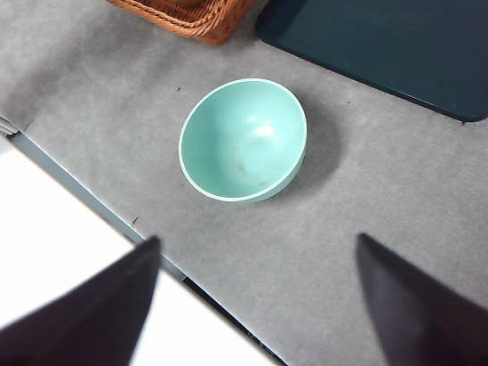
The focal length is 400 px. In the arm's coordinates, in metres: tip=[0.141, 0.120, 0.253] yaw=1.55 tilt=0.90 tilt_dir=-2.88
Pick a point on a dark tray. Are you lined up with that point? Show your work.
Dark tray: at (432, 31)
Going straight down, the gripper lands at: (352, 318)
Gap right in the picture ≈ 0.105 m
Gap up in the picture ≈ 0.259 m
Picture right, in the arm's axes = (cos(yaw), sin(yaw)) = (cos(1.55), sin(1.55)) = (0.021, 1.000)
Picture up, in the arm's axes = (-sin(yaw), cos(yaw)) = (-1.000, 0.021)
Move = gap right × picture right + gap up × picture up = 0.105 × (0.021, 1.000) + 0.259 × (-1.000, 0.021) = (-0.257, 0.110) m
Target = tip + move = (0.141, 0.120) + (-0.257, 0.110) = (-0.116, 0.230) m
Distance to move = √((-0.257)² + 0.110²) = 0.280 m
Lined up (within 0.02 m)? 0.280 ≥ 0.02, so no
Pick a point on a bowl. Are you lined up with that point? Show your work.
Bowl: at (243, 139)
Going straight down, the gripper lands at: (352, 318)
Gap right in the picture ≈ -0.094 m
Gap up in the picture ≈ 0.172 m
Picture right, in the arm's axes = (cos(yaw), sin(yaw)) = (cos(1.55), sin(1.55)) = (0.021, 1.000)
Picture up, in the arm's axes = (-sin(yaw), cos(yaw)) = (-1.000, 0.021)
Move = gap right × picture right + gap up × picture up = -0.094 × (0.021, 1.000) + 0.172 × (-1.000, 0.021) = (-0.174, -0.090) m
Target = tip + move = (0.141, 0.120) + (-0.174, -0.090) = (-0.033, 0.030) m
Distance to move = √((-0.174)² + (-0.090)²) = 0.196 m
Lined up (within 0.02 m)? 0.196 ≥ 0.02, so no
